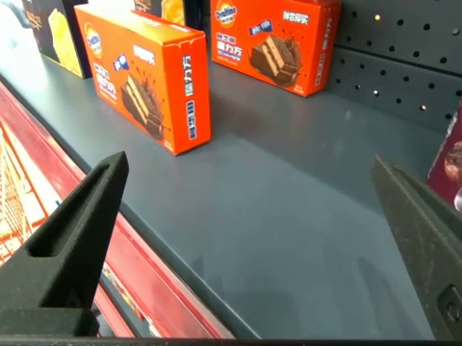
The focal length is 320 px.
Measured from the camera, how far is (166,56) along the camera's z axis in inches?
8.74

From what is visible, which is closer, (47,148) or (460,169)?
(460,169)

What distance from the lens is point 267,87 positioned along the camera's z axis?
1.296 ft

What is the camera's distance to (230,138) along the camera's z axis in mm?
304

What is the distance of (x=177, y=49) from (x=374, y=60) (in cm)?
22.5

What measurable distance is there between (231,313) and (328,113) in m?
0.25

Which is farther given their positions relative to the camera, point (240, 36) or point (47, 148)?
point (240, 36)

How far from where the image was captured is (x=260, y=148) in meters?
0.29

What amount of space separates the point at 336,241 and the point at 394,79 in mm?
213

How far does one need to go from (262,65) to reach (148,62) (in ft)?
0.63

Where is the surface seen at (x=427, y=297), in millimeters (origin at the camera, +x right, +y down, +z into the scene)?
(56, 35, 88)

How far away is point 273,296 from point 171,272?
63 mm

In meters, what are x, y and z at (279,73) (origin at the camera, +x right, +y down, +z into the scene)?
(0.059, -0.121, 0.381)

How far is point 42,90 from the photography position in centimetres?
38.3

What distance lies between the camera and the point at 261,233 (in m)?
0.22

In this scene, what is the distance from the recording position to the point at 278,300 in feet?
0.60

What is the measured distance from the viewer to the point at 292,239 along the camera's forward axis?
0.21 metres

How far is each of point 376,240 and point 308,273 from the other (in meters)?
0.06

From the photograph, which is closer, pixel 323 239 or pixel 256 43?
pixel 323 239

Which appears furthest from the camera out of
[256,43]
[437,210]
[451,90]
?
[256,43]

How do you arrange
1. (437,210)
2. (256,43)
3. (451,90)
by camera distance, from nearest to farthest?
(437,210), (451,90), (256,43)

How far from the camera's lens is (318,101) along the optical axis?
1.203 feet

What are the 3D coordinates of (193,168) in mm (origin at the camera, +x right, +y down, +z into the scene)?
(-31, -3, 267)
